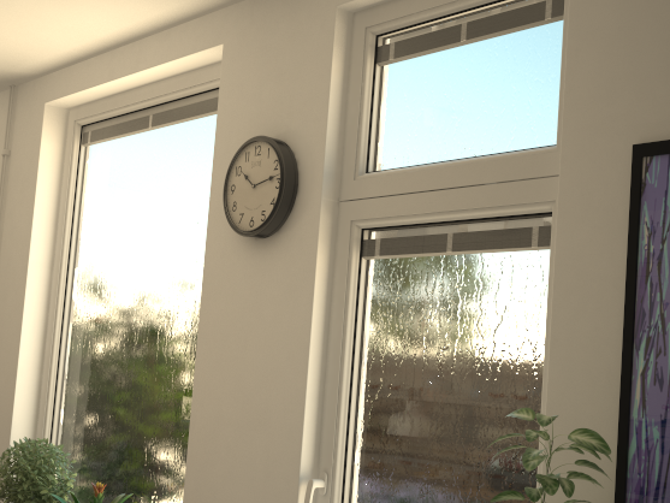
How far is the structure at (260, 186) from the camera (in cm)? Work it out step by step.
Endpoints: (260, 135), (260, 238)
Actual span ~ 37.1 cm
Span in the image = 238 - 135 = 103 px
Focal length ~ 1070 px
Depth = focal length * actual span / span in the image = 1070 * 37.1 / 103 = 385.4 cm
